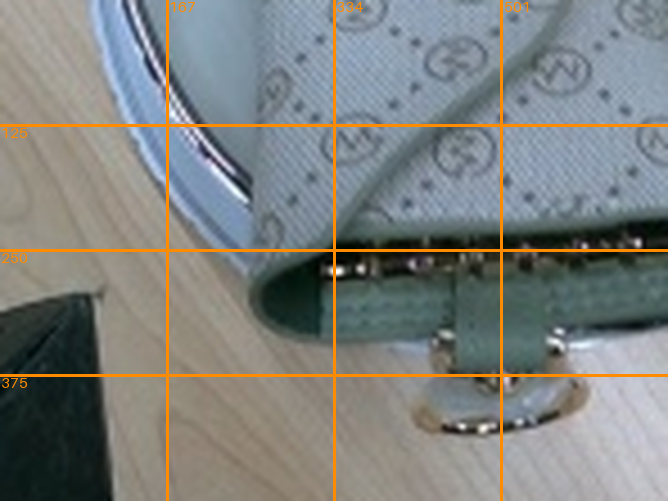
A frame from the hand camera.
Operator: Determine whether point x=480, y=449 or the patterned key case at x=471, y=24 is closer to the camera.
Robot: the patterned key case at x=471, y=24
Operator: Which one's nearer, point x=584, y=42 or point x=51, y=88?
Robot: point x=584, y=42
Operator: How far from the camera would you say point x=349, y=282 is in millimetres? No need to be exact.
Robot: 140 mm
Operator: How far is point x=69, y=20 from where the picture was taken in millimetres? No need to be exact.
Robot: 219 mm
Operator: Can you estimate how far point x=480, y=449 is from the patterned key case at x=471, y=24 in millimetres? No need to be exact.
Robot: 122 mm
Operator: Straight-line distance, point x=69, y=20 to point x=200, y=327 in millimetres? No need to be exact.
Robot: 72 mm
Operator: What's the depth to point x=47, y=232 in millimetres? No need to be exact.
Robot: 222 mm
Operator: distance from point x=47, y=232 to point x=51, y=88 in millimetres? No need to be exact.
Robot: 31 mm
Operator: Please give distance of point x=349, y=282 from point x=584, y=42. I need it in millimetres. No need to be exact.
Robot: 47 mm
